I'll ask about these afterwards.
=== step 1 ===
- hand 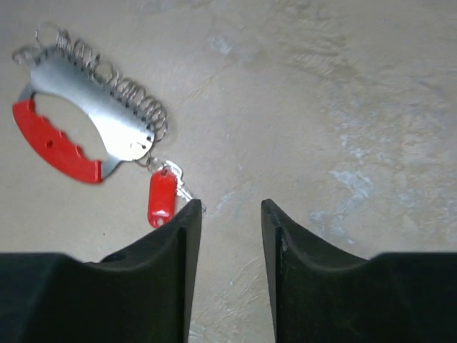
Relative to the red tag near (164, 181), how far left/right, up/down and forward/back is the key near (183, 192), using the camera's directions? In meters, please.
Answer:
0.015 m right / 0.009 m down / 0.000 m back.
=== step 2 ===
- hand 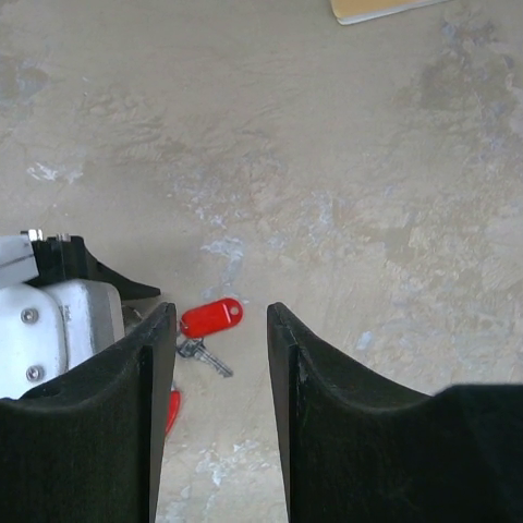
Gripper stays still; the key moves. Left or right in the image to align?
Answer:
Right.
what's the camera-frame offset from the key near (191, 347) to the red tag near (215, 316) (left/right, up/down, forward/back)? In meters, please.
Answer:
0.018 m right / 0.024 m up / 0.001 m back.
